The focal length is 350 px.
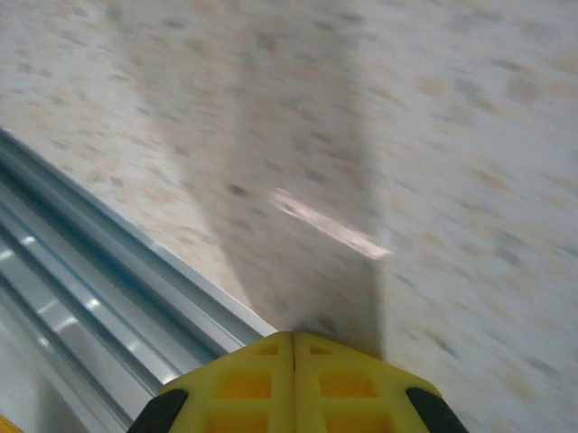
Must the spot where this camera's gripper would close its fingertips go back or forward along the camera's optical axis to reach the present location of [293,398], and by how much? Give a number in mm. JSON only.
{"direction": "back", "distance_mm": 31}

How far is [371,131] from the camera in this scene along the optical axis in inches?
2.95

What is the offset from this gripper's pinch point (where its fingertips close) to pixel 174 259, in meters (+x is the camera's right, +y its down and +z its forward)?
(-0.039, -0.022, 0.022)

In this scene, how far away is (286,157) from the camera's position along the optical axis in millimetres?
86

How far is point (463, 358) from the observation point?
0.235ft

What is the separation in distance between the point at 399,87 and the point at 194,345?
0.097m

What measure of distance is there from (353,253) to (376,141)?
25 mm

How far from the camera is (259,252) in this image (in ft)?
0.312

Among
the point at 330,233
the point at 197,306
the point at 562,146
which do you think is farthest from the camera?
the point at 197,306

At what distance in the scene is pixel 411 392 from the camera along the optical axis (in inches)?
2.44

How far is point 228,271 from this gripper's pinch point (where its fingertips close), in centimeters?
2.9

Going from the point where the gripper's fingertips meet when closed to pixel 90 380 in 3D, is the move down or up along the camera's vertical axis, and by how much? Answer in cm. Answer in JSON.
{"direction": "down", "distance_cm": 3.6}

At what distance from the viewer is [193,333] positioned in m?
0.115

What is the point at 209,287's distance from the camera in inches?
4.22

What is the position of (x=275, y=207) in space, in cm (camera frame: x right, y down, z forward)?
(-0.4, -0.3, 9.0)

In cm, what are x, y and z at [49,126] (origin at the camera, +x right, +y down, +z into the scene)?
(-9.8, -3.8, 14.2)

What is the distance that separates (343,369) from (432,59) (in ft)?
0.208

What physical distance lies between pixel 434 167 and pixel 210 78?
63 millimetres

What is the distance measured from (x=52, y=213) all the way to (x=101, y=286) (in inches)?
1.74

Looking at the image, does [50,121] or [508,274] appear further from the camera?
[50,121]

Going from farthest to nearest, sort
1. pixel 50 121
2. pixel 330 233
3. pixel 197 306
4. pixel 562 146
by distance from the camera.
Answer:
pixel 50 121 > pixel 197 306 > pixel 330 233 > pixel 562 146

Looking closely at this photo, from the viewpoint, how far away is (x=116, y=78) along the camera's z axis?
116 millimetres

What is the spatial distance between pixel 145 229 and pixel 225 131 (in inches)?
1.90

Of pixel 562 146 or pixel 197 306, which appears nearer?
pixel 562 146

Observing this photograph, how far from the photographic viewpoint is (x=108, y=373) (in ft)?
0.474

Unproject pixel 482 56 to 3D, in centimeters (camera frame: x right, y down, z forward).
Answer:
(3.4, -2.9, 6.3)
